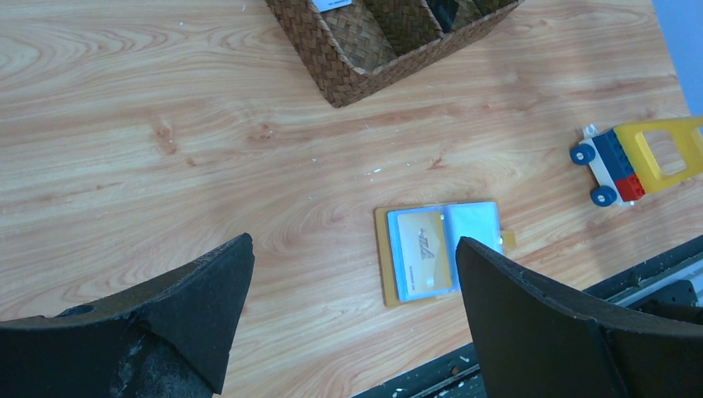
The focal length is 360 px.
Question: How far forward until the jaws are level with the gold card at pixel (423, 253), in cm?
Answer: 11.8 cm along the approach axis.

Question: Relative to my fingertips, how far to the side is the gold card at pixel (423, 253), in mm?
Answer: Around 70 mm to the right.

